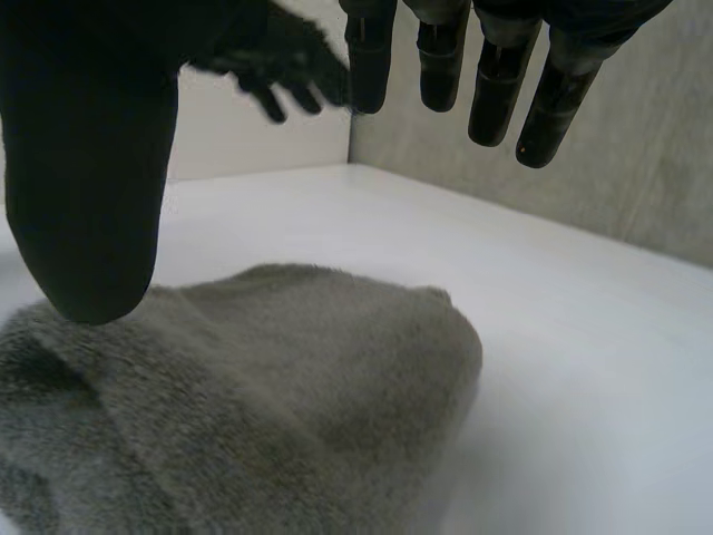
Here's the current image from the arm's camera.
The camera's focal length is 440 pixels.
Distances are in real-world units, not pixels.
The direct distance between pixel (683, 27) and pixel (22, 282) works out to 778 millimeters.
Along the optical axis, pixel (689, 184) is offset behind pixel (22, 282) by 116 millimeters.
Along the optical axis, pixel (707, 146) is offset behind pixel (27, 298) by 106 millimeters.
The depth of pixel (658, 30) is 522 millimeters.
